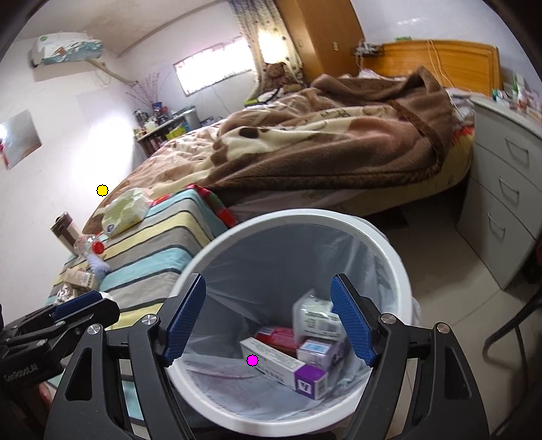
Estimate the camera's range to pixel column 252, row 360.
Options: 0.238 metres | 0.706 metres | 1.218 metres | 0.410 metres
0.238 metres
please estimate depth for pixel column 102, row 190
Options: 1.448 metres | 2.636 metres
1.448 metres
